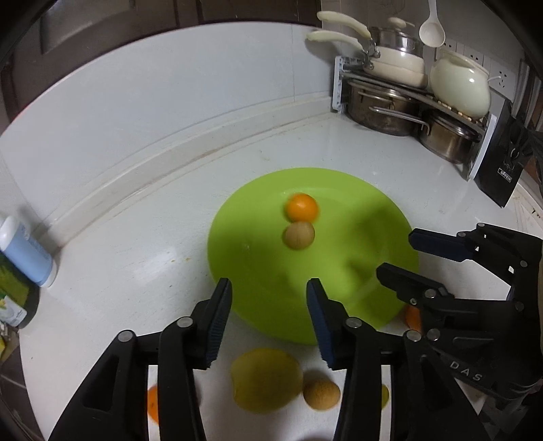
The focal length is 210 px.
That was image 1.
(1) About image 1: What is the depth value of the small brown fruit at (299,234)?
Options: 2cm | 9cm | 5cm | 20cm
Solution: 20cm
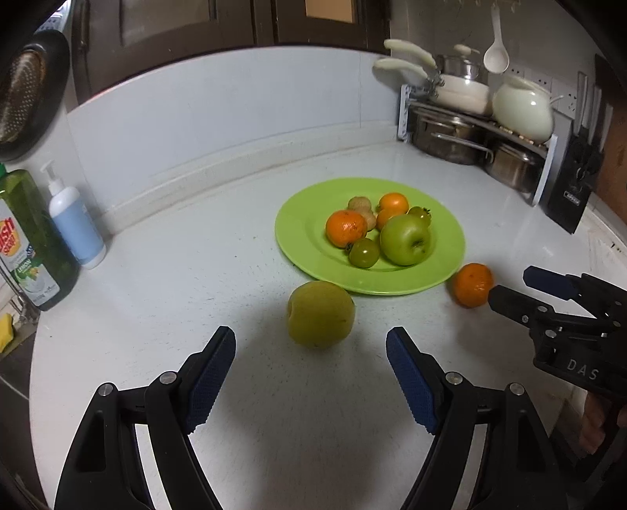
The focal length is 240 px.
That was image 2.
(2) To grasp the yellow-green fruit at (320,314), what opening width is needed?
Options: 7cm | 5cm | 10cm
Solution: 5cm
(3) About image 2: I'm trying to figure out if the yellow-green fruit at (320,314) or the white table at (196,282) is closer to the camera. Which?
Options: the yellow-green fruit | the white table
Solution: the yellow-green fruit
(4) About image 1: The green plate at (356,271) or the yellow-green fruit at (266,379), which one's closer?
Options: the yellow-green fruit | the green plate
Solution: the yellow-green fruit
